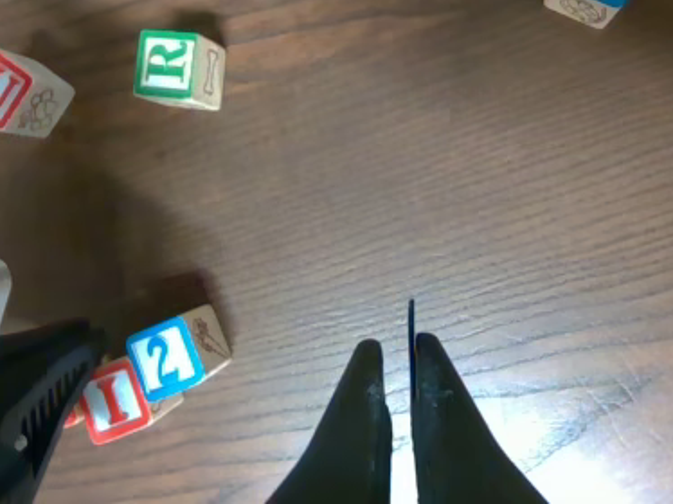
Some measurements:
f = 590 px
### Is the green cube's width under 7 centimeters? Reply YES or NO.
YES

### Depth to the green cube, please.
25.6 centimeters

